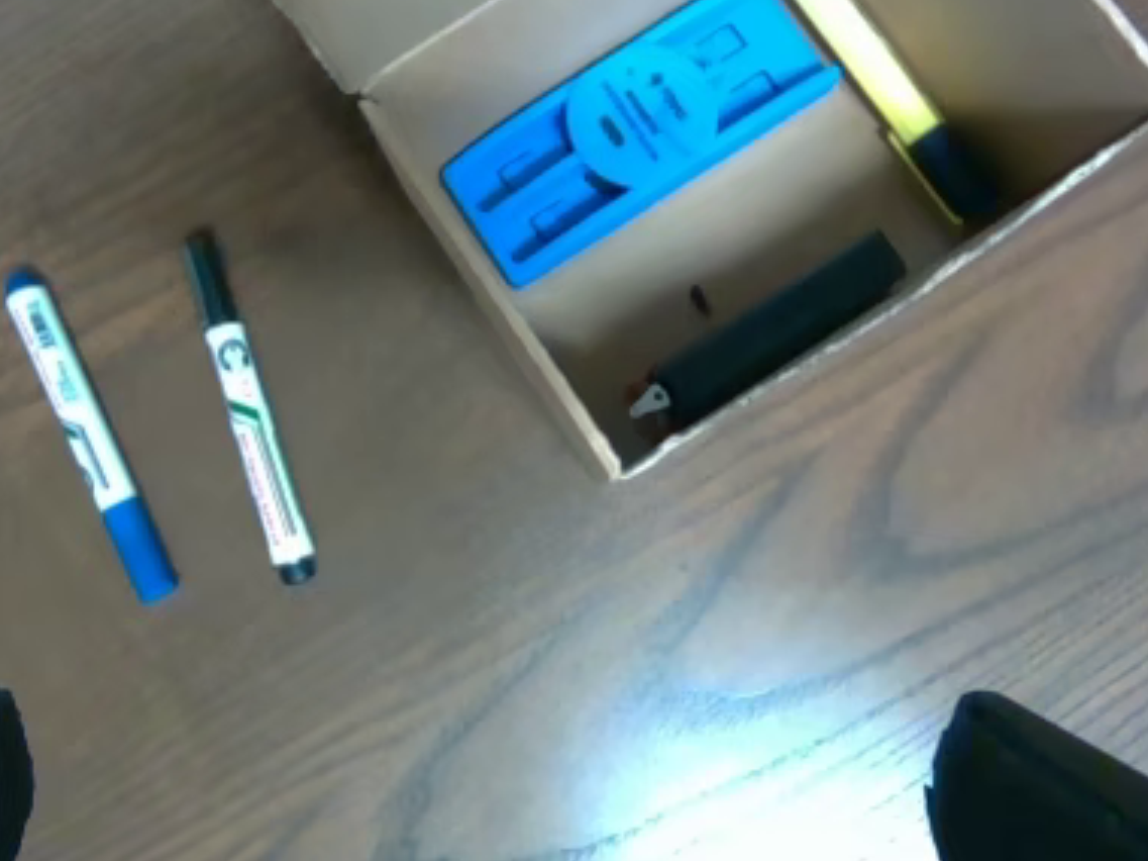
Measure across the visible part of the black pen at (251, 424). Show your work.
Actual size ≈ 13.9 cm
Edges: (192, 236), (302, 582)
Size in the image = sqrt((302 - 192)^2 + (582 - 236)^2) = 363 px
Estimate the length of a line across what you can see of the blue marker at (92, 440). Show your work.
Actual size ≈ 14.0 cm
Edges: (16, 271), (162, 597)
Size in the image = sqrt((162 - 16)^2 + (597 - 271)^2) = 357 px
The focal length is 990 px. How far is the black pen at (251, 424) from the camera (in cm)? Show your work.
Depth = focal length * actual size / size in the image = 990 * 13.9 / 363 = 37.9 cm
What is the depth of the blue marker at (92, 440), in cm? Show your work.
Depth = focal length * actual size / size in the image = 990 * 14.0 / 357 = 38.8 cm
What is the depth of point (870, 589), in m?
0.354
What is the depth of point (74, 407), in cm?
37.4
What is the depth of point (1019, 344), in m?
0.359
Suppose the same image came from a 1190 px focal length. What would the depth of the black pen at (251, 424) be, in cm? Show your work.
Depth = focal length * actual size / size in the image = 1190 * 13.9 / 363 = 45.6 cm
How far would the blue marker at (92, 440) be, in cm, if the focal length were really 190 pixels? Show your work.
Depth = focal length * actual size / size in the image = 190 * 14.0 / 357 = 7.5 cm
